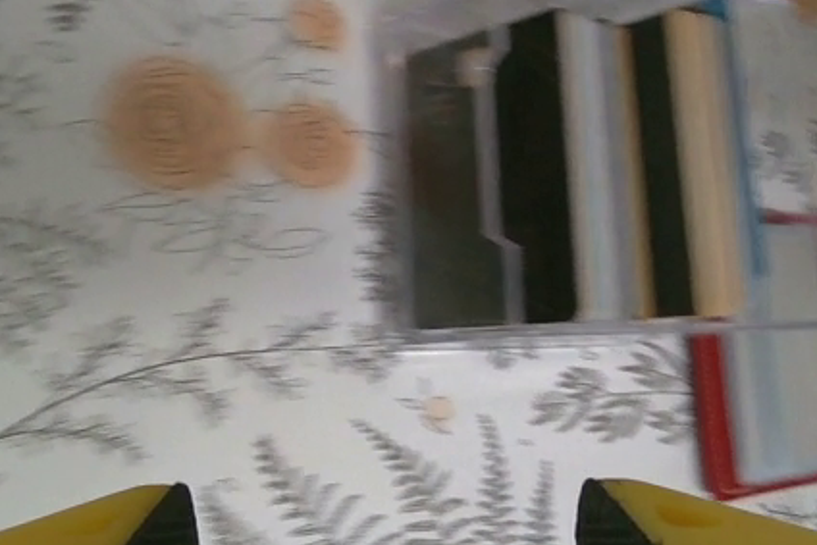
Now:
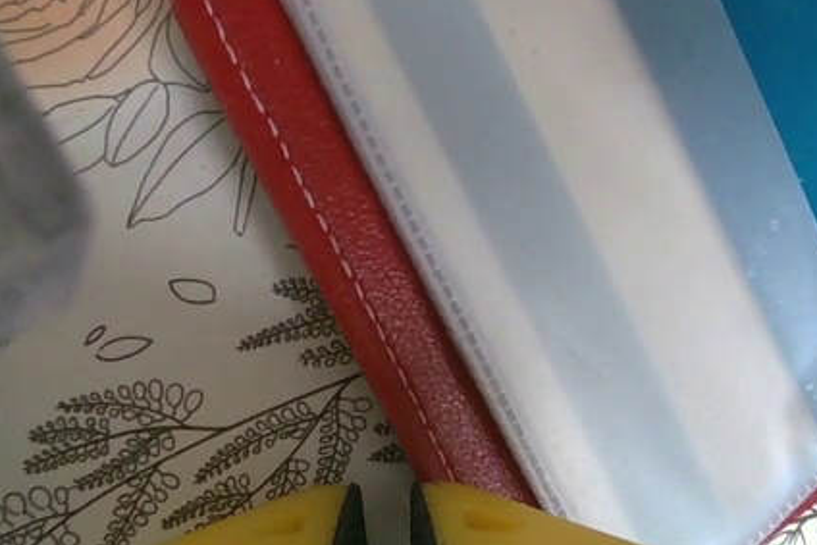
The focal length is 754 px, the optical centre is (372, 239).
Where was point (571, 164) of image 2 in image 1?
[733, 342]
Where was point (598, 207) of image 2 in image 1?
[739, 358]
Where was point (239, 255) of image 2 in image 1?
[626, 338]
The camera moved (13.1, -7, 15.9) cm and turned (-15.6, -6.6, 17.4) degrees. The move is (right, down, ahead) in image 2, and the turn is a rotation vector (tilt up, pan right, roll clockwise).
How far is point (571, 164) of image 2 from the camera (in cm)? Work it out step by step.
In image 1: (733, 342)
Lens distortion: small
With the camera's turn undone = (733, 342) rotated by (15.6, 6.6, -17.4) degrees = (838, 1)
Disparity in x = 838 - 571 = 267 px
Pixels from centre = 838 - 372 = 466 px
Depth = (focal length * move right - pixels from centre * move ahead) / disparity = (754 * 13.1 - 466 * 15.9) / 267 = (9877.4 - 7409.4) / 267 = 2468 / 267 = 9.2 cm
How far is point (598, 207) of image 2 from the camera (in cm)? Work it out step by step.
In image 1: (739, 358)
Lens distortion: small
With the camera's turn undone = (739, 358) rotated by (15.6, 6.6, -17.4) degrees = (848, 16)
Disparity in x = 848 - 598 = 250 px
Pixels from centre = 848 - 372 = 476 px
Depth = (focal length * move right - pixels from centre * move ahead) / disparity = (754 * 13.1 - 476 * 15.9) / 250 = (9877.4 - 7568.4) / 250 = 2309 / 250 = 9.2 cm
